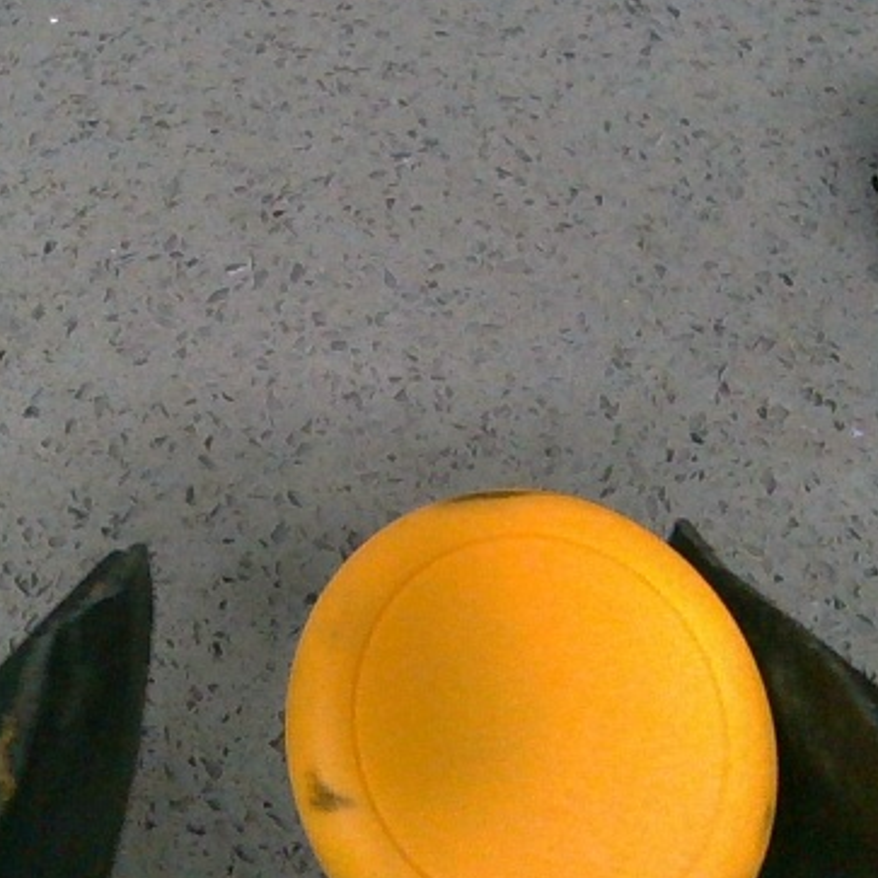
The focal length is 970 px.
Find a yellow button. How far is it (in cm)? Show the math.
Location: (530, 736)
Endpoints: (289, 712), (767, 712)
Apparent size = 767 - 289 = 478 px
True size ≈ 3.8 cm
Distance = focal length × true size / apparent size = 970 × 3.8 / 478 = 7.7 cm
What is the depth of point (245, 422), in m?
0.169
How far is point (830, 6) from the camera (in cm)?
21.8
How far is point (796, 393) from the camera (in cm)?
17.2
